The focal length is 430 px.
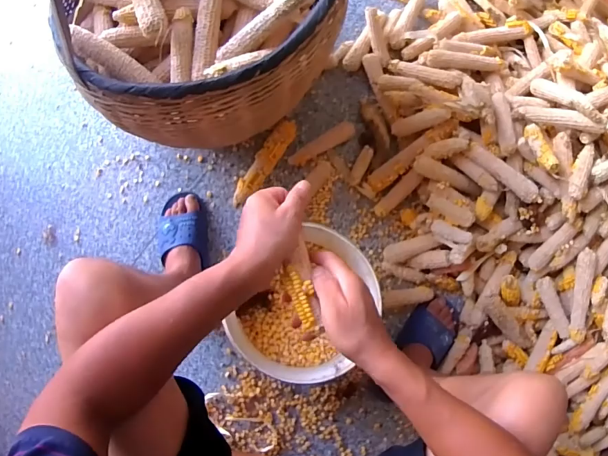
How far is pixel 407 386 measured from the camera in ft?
1.29

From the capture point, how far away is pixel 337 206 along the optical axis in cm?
92.9

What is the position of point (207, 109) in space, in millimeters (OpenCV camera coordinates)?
(-138, -155, 561)

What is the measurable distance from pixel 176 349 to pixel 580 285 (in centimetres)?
77.6

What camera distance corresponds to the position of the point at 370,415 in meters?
0.85

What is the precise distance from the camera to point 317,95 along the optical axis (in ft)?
3.17

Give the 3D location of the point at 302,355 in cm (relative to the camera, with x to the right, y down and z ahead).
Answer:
(-1.1, 22.4, 73.2)

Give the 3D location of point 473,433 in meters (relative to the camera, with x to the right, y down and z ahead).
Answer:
(0.152, 0.207, 0.360)

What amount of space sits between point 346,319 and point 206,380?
56.7cm

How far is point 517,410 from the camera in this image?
40.7 centimetres

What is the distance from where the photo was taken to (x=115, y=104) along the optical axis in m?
0.55

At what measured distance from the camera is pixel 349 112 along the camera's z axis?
96.0 cm

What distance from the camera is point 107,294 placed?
40.5 centimetres

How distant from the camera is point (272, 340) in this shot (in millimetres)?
738

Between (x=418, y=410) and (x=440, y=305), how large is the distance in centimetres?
52.6
